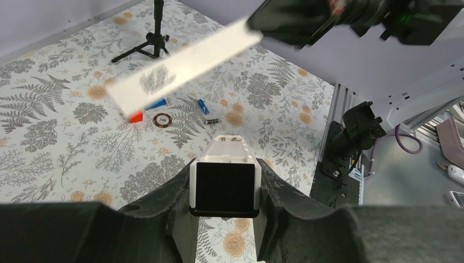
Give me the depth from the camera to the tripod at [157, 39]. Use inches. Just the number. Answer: 22.5
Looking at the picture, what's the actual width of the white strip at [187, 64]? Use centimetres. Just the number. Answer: 2.6
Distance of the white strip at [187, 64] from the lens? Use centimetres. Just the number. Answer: 19.8
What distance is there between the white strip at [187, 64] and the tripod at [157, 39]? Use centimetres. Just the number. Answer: 43.6
